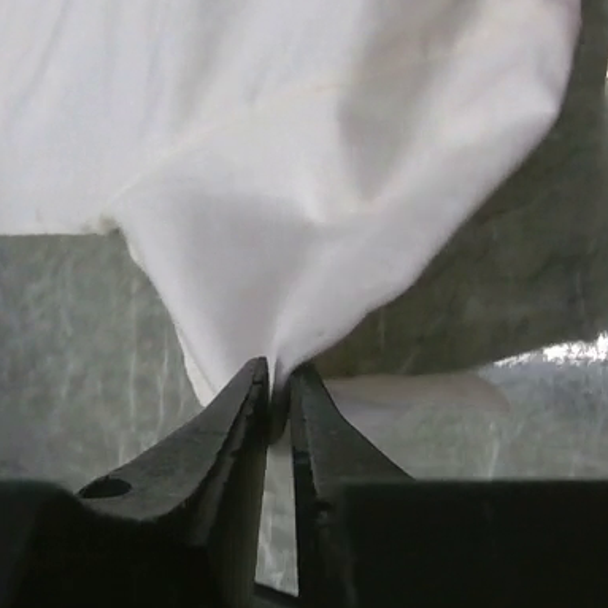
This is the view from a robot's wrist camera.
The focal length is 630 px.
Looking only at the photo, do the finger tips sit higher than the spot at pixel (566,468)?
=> Yes.
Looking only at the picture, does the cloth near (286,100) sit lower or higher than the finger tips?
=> Higher.
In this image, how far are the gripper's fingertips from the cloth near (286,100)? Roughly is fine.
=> 0.12 meters.
